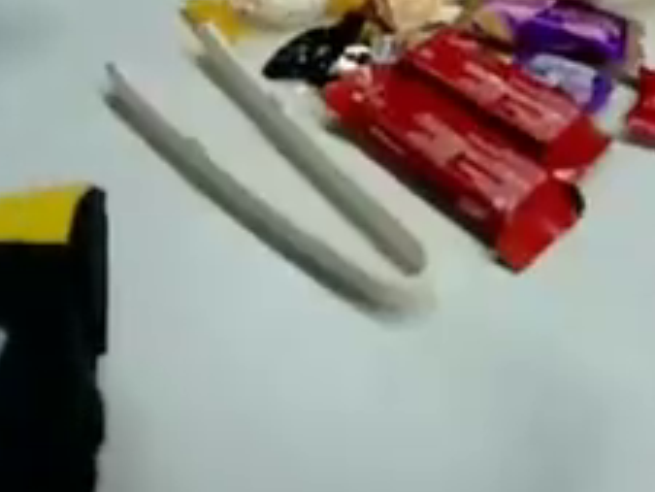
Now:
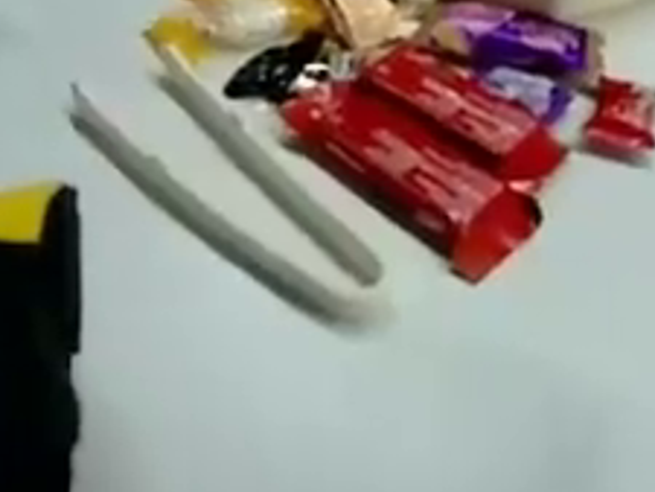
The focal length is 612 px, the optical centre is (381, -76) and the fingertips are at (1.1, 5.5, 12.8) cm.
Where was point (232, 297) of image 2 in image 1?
[272, 283]
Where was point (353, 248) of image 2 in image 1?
[396, 236]
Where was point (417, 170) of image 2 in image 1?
[462, 156]
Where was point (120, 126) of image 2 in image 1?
[157, 107]
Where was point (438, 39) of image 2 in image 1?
[480, 24]
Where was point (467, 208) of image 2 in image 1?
[512, 195]
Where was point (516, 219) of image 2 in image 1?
[559, 208]
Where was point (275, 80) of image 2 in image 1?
[315, 61]
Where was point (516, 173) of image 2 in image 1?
[560, 161]
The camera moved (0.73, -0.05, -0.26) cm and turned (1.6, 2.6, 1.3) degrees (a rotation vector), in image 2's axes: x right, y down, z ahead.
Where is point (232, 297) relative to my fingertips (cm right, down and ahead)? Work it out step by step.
In image 1: (272, 283)
Lens distortion: too large to triangulate
Depth by eye ≈ 14.6 cm
Right of the camera ≈ -4.2 cm
Down from the camera ≈ 10.5 cm
Offset = (right, down, depth) − fingertips = (-4.2, 10.5, 14.6) − (1.1, 5.5, 12.8) = (-5.3, 5.0, 1.8) cm
Between the fingers? no
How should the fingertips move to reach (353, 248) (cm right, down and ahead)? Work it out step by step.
In image 1: (396, 236)
Lens distortion: too large to triangulate
Depth by eye ≈ 15.8 cm
Right of the camera ≈ -0.8 cm
Down from the camera ≈ 9.3 cm
Offset = (right, down, depth) − fingertips = (-0.8, 9.3, 15.8) − (1.1, 5.5, 12.8) = (-1.9, 3.8, 3.0) cm
Between the fingers? no
